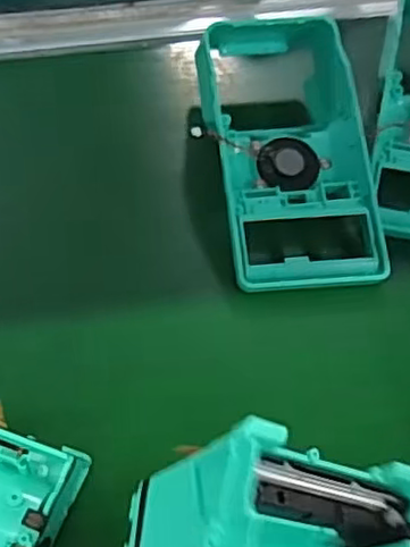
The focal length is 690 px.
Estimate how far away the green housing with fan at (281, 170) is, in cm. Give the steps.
Edge pixels: (262, 19), (314, 288)
Real size ~ 15.9 cm
Size in the image = sqrt((314 - 262)**2 + (288 - 19)**2) = 274 px
Depth = focal length * real size / size in the image = 690 * 15.9 / 274 = 40.0 cm
